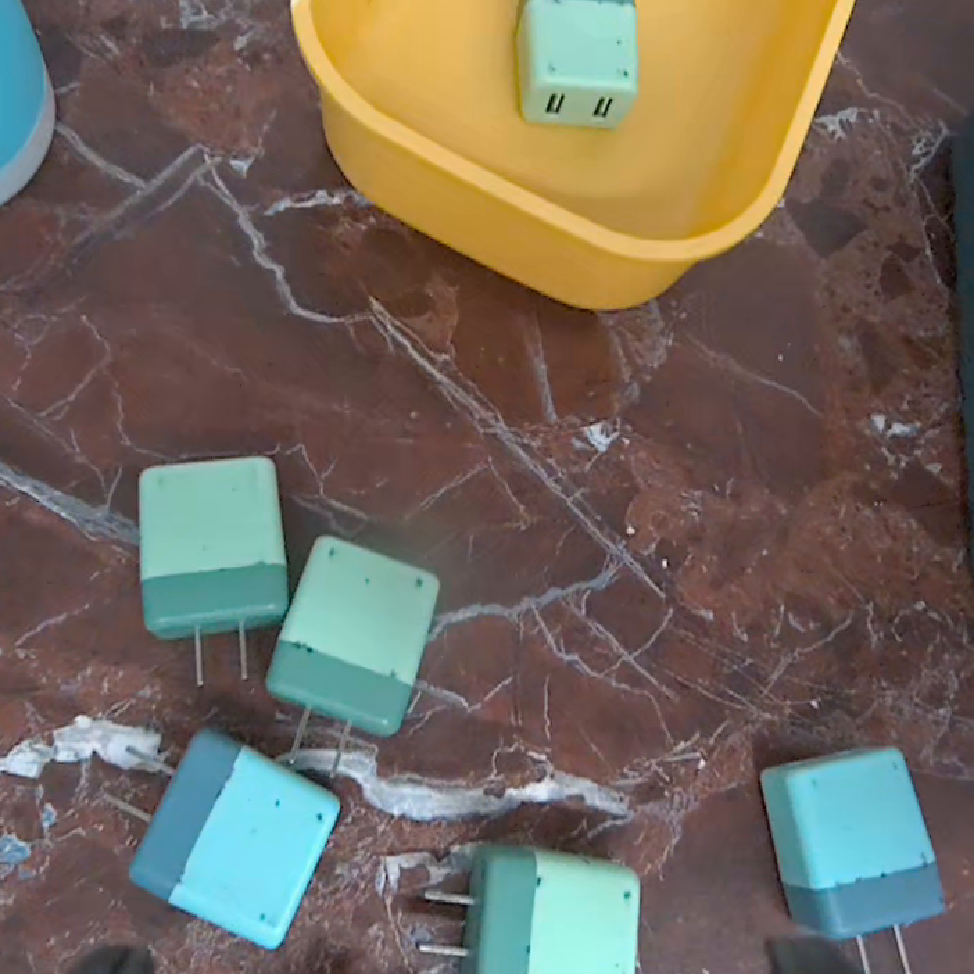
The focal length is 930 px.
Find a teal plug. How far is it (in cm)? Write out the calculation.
Position in the image: (579, 7)
Edge pixels: (516, 44), (636, 50)
Size in the image = √((636 − 516)² + (50 − 44)²) = 120 px
Physical size ≈ 4.3 cm
Depth = focal length × physical size / size in the image = 930 × 4.3 / 120 = 33.3 cm
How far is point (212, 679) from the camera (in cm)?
28.7
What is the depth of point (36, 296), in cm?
30.9
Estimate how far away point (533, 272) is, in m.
0.315
